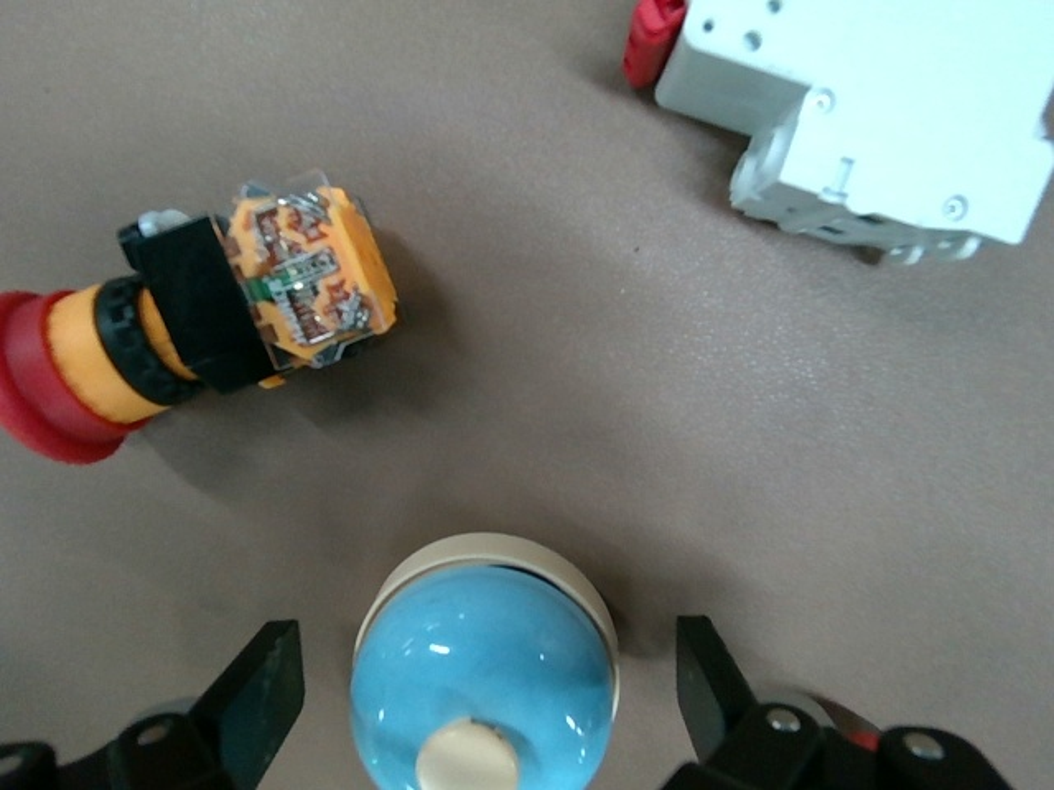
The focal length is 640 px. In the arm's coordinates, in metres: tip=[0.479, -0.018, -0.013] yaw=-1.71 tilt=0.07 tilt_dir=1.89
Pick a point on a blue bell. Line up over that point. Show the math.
Blue bell: at (485, 675)
Spot straight below the gripper: (488, 629)
Error right in the image ≈ 0.005 m
Error up in the image ≈ 0.011 m (as if seen from straight overhead; perspective puts the point's pixel below the landing spot)
Image right, in the arm's axes = (cos(yaw), sin(yaw)) = (cos(-1.71), sin(-1.71)) = (-0.139, -0.990)
Image up, in the arm's axes = (-sin(yaw), cos(yaw)) = (0.990, -0.139)
Move = error right × image right + error up × image up = 0.005 × (-0.139, -0.990) + 0.011 × (0.990, -0.139) = (0.010, -0.006) m
Goal = tip + move = (0.479, -0.018) + (0.010, -0.006) = (0.489, -0.024) m
Distance to move = √(0.010² + (-0.006)²) = 0.012 m
Lined up before moving (within 0.02 m)? 0.012 < 0.02, so yes
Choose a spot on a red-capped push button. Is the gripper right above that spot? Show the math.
Red-capped push button: at (198, 321)
Spot straight below the gripper: (488, 629)
Error right in the image ≈ -0.050 m
Error up in the image ≈ 0.080 m
Image right, in the arm's axes = (cos(yaw), sin(yaw)) = (cos(-1.71), sin(-1.71)) = (-0.139, -0.990)
Image up, in the arm's axes = (-sin(yaw), cos(yaw)) = (0.990, -0.139)
Move = error right × image right + error up × image up = -0.050 × (-0.139, -0.990) + 0.080 × (0.990, -0.139) = (0.086, 0.038) m
Goal = tip + move = (0.479, -0.018) + (0.086, 0.038) = (0.565, 0.020) m
Distance to move = √(0.086² + 0.038²) = 0.094 m
Lined up (within 0.02 m)? 0.094 ≥ 0.02, so no
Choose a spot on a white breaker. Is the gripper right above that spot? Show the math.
White breaker: at (865, 124)
Spot straight below the gripper: (488, 629)
Error right in the image ≈ 0.070 m
Error up in the image ≈ 0.112 m
Image right, in the arm's axes = (cos(yaw), sin(yaw)) = (cos(-1.71), sin(-1.71)) = (-0.139, -0.990)
Image up, in the arm's axes = (-sin(yaw), cos(yaw)) = (0.990, -0.139)
Move = error right × image right + error up × image up = 0.070 × (-0.139, -0.990) + 0.112 × (0.990, -0.139) = (0.101, -0.085) m
Goal = tip + move = (0.479, -0.018) + (0.101, -0.085) = (0.580, -0.103) m
Distance to move = √(0.101² + (-0.085)²) = 0.132 m
Lined up (within 0.02 m)? 0.132 ≥ 0.02, so no
